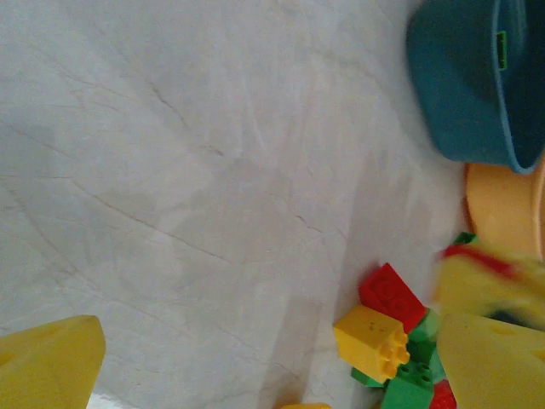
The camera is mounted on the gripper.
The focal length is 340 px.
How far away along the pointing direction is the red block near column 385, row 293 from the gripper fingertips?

The axial distance from the jaws to the red block near column 385, row 293 is 13.2 cm.

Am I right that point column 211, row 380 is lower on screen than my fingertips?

Yes.

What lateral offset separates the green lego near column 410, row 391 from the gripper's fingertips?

The sideways correction needed to align the end effector with the green lego near column 410, row 391 is 11.2 cm right.

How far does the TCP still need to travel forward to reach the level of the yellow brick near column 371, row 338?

The yellow brick near column 371, row 338 lies ahead of the gripper tips, along the gripper axis, by 9.6 cm.

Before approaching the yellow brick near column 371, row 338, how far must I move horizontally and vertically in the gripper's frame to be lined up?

To line the gripper up with the yellow brick near column 371, row 338 in its own frame, it should move 7.0 cm right and 10.8 cm down.

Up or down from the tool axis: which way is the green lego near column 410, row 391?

To aim directly at the green lego near column 410, row 391, the end effector must shift, in its own frame, down.

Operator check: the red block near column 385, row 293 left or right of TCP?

Horizontally, the red block near column 385, row 293 is offset from the gripper to the right.

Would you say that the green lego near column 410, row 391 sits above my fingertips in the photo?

No.

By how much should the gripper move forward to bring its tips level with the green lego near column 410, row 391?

The approach depth from the fingertips to the green lego near column 410, row 391 is about 10.2 cm.

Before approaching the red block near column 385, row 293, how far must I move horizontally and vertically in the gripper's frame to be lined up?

The alignment correction needed for the red block near column 385, row 293 in the gripper frame is 9.0 cm right and 10.1 cm down.

